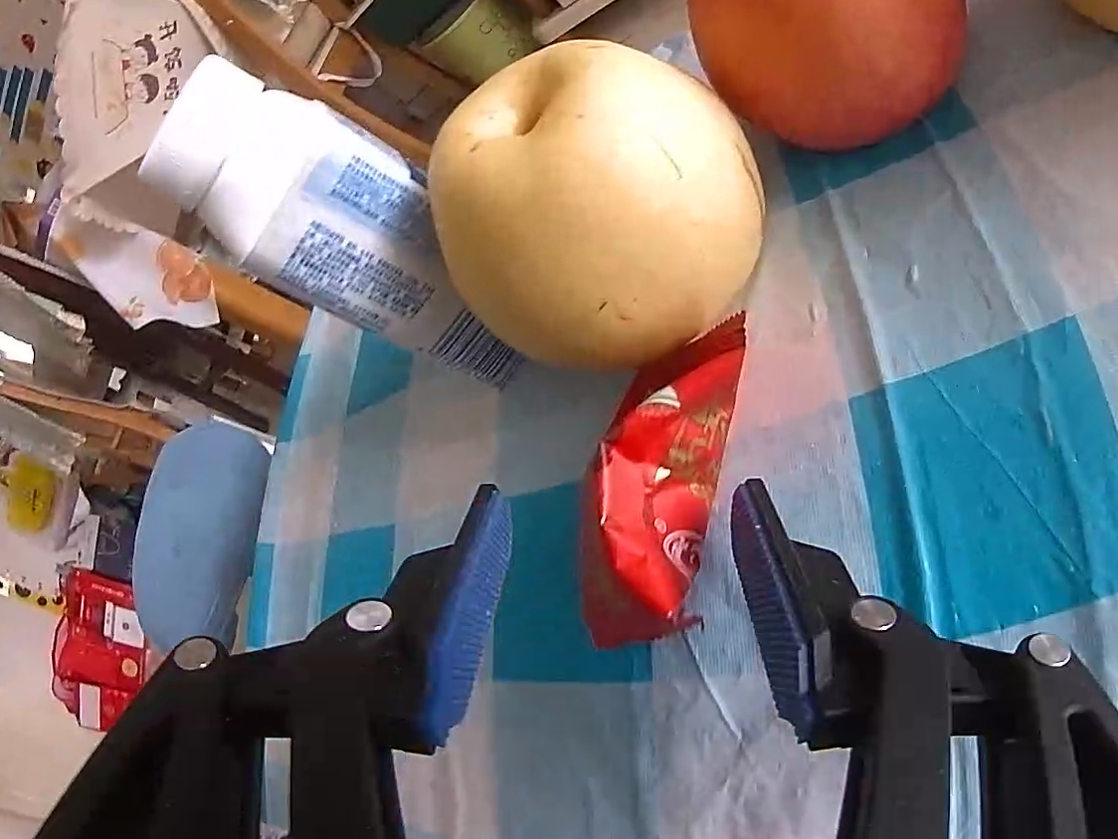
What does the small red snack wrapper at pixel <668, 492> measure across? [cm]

2.7

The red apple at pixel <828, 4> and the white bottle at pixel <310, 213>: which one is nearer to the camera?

red apple

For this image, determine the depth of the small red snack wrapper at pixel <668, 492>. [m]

0.121

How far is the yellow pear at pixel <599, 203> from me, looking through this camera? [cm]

11.9

